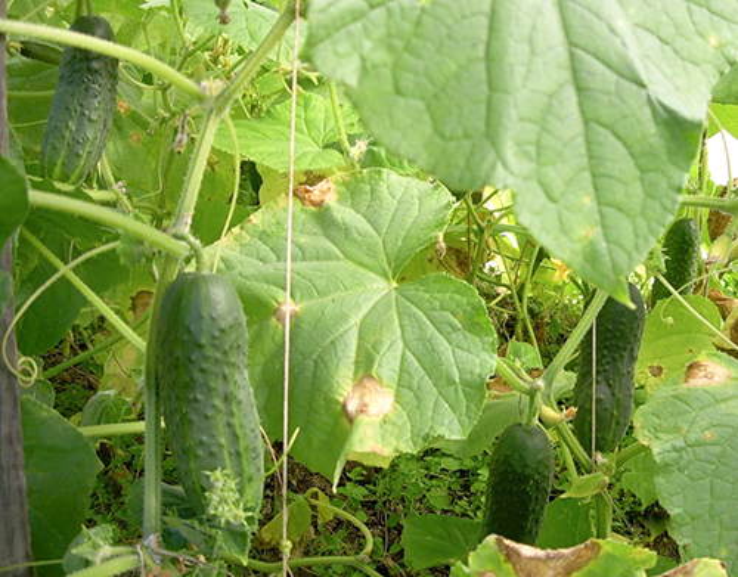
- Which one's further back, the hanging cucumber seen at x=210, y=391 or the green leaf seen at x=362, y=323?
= green leaf
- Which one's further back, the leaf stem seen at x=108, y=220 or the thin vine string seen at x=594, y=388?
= thin vine string
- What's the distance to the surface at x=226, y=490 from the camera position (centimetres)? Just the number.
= 61.3
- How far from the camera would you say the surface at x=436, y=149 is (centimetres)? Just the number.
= 57.4
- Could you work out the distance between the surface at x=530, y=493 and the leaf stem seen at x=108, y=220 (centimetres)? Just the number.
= 30.7
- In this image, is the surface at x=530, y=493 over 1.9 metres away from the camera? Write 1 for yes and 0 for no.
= 0
